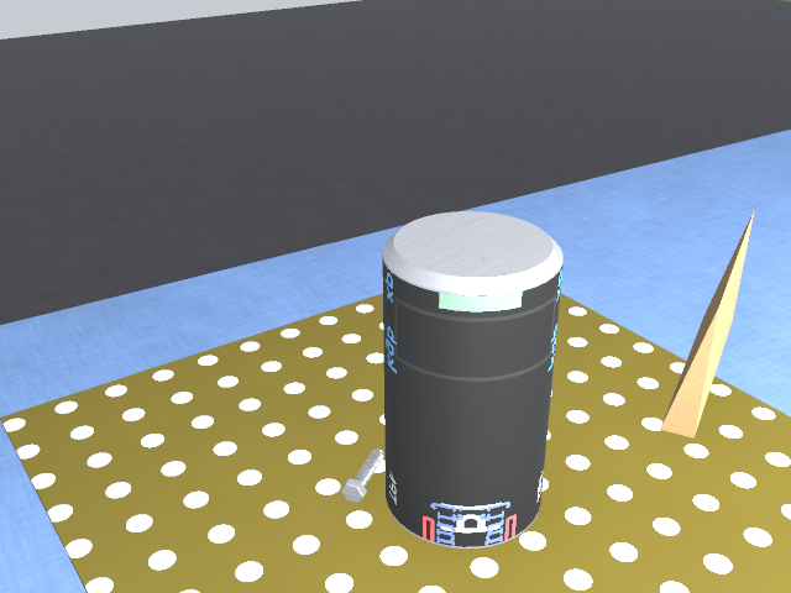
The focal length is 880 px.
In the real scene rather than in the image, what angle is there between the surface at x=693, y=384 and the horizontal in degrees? 90
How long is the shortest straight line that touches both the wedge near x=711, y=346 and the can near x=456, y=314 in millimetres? 77
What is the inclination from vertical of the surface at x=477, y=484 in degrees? 0
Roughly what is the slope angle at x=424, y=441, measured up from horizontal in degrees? 90
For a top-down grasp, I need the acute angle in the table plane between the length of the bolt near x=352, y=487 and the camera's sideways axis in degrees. 68
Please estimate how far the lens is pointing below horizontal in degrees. 28
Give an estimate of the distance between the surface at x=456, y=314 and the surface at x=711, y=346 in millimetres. 153
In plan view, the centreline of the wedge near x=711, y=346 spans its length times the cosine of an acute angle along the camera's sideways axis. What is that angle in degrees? 64
